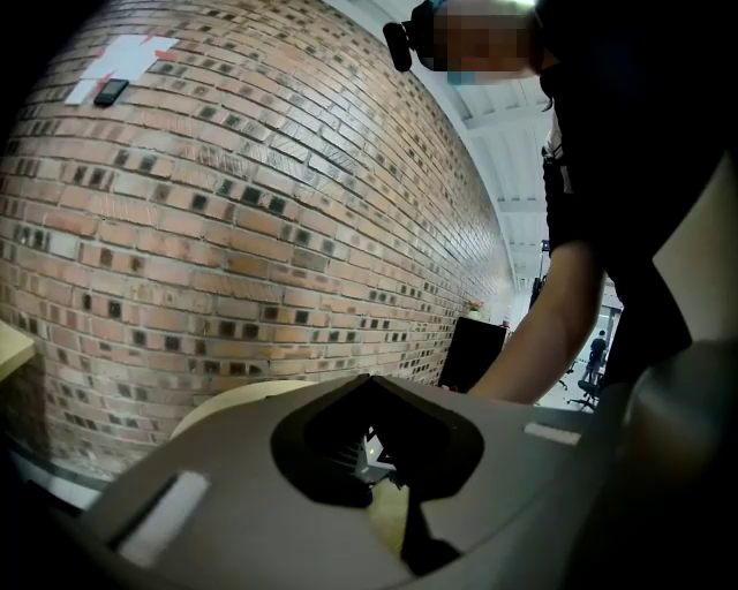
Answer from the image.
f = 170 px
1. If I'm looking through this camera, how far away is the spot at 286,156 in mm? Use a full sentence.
The distance from the camera to the spot at 286,156 comes out to 410 millimetres.
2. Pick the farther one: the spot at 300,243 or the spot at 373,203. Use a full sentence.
When the spot at 300,243 and the spot at 373,203 are compared by camera distance, the farther is the spot at 373,203.
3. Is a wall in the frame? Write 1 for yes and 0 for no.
1
